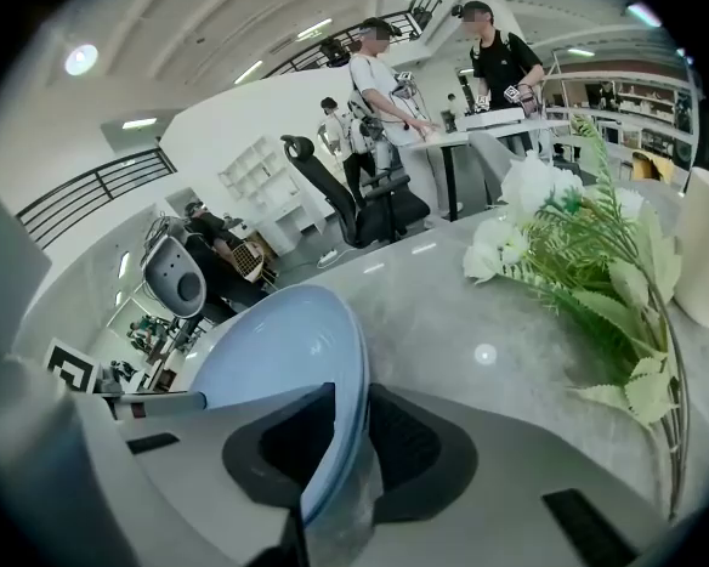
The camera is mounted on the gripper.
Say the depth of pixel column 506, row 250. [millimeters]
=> 113
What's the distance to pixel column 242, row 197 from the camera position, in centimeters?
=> 291.2
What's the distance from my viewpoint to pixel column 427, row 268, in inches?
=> 7.3
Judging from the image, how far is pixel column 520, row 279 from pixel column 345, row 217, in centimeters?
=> 108.5
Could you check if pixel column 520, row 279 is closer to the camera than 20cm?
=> yes
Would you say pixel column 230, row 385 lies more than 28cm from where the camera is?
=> no
